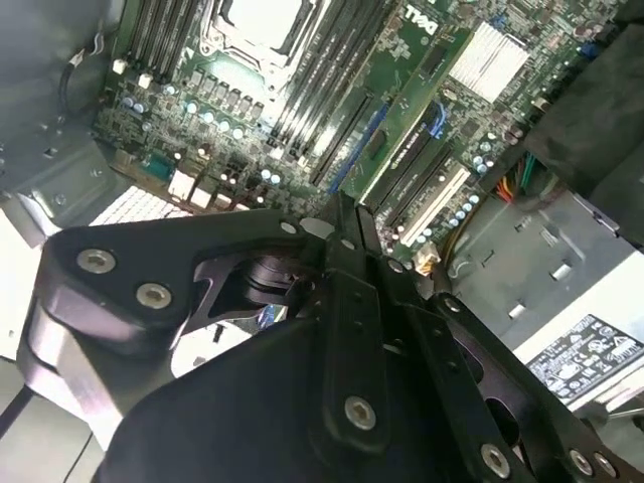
**Question:** Is it the case that the point at x=15, y=170 is closer to the camera than the point at x=345, y=25? Answer yes or no.
**Answer:** yes

**Question:** Is it the case that the point at x=535, y=299 is closer to the camera than the point at x=557, y=427? Answer yes or no.
**Answer:** no

**Question:** Is it the case that the point at x=393, y=47 is closer to the camera than the point at x=480, y=382? Answer yes or no.
**Answer:** no

**Question:** What's the camera's distance to the point at x=623, y=133 (centimeters)? Roughly is fine.
**Answer:** 22

